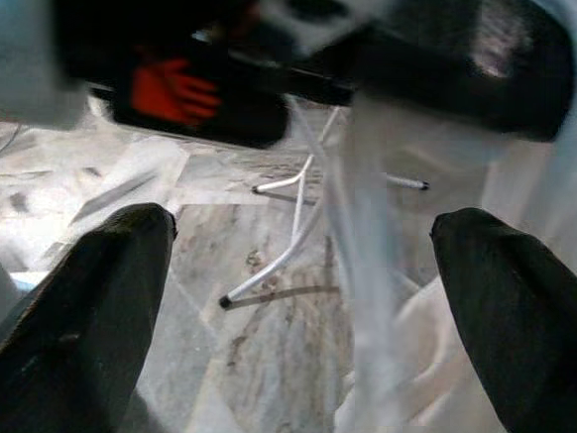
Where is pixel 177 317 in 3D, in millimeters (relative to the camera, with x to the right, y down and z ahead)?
(-281, 258, 1020)

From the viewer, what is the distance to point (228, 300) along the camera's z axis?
1032mm

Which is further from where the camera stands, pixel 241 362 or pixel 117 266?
pixel 241 362

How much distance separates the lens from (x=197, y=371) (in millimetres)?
915

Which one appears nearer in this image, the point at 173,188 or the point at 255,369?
the point at 255,369

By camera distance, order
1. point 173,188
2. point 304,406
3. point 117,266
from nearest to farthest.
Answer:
point 117,266 < point 304,406 < point 173,188

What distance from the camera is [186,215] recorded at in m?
1.298

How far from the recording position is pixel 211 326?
3.268ft

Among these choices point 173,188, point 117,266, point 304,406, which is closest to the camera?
point 117,266

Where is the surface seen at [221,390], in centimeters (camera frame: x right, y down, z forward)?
(-14.7, 38.4, 87.8)

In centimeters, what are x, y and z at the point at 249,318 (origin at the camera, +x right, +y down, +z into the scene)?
(-9.8, 25.6, 100.3)

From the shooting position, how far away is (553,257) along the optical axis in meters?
0.072

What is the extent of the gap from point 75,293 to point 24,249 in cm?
141.8

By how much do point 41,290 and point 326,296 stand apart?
99.2 centimetres

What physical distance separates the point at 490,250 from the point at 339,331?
3.026 ft

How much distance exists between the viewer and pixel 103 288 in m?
0.062

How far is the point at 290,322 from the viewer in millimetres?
985

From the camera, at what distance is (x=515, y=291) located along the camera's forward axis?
0.223ft

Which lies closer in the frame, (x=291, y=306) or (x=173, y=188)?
(x=291, y=306)

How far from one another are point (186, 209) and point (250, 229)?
242 mm

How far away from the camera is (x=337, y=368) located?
0.889 m
